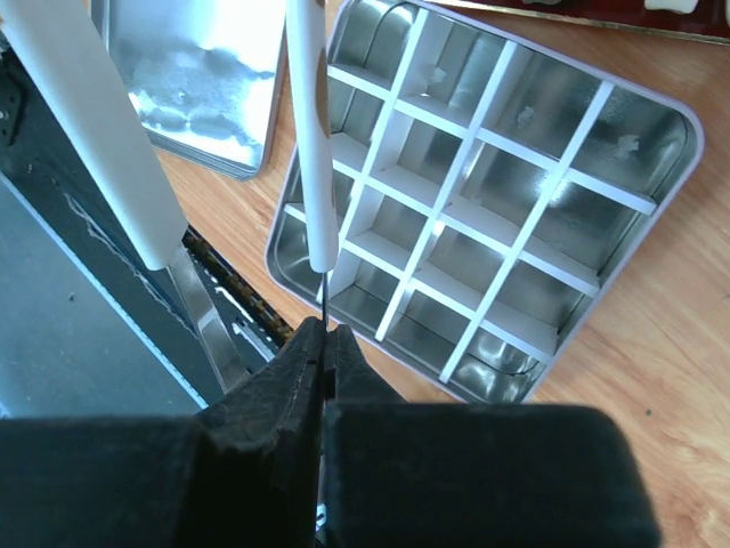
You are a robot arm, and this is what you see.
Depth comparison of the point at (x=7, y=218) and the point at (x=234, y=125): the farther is the point at (x=7, y=218).
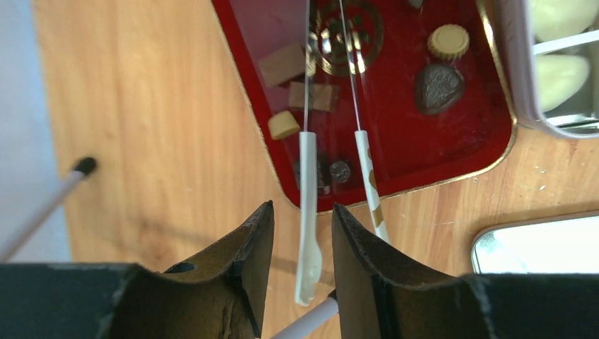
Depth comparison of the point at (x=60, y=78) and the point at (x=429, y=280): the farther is the point at (x=60, y=78).
